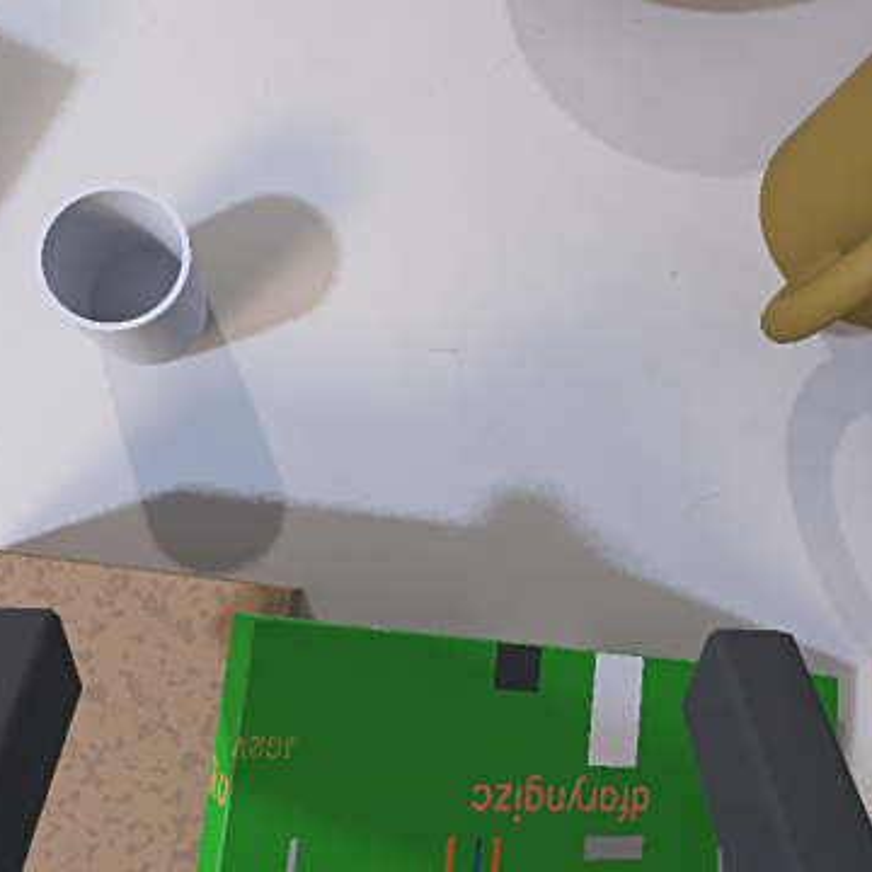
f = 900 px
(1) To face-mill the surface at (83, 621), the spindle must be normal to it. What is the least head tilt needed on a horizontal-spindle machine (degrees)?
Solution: 90°
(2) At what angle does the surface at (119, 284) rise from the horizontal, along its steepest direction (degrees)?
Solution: 0°
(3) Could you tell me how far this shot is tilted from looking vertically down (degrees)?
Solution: 11°
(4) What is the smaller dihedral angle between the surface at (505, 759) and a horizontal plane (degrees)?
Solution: 25°
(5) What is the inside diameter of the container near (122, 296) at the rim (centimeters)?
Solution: 3.1 cm
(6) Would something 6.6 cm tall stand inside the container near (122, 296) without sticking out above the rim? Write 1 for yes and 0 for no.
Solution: 0
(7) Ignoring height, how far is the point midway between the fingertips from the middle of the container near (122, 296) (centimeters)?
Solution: 9.9 cm
